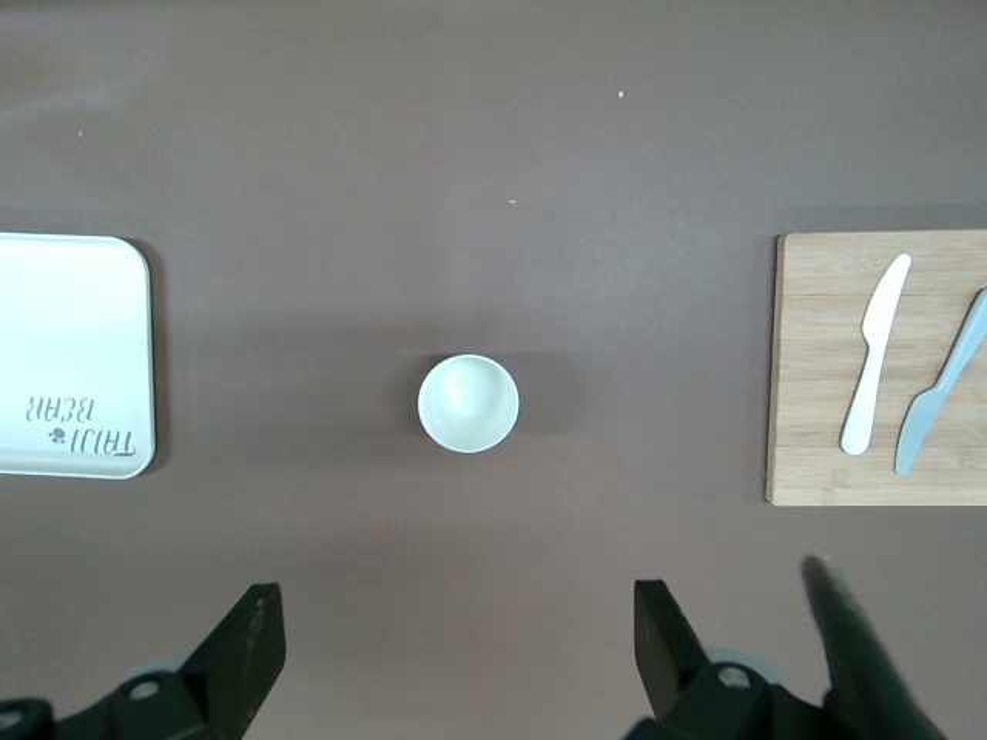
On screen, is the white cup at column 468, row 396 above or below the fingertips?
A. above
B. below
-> A.
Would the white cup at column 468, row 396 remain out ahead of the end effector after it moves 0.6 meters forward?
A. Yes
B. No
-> B.
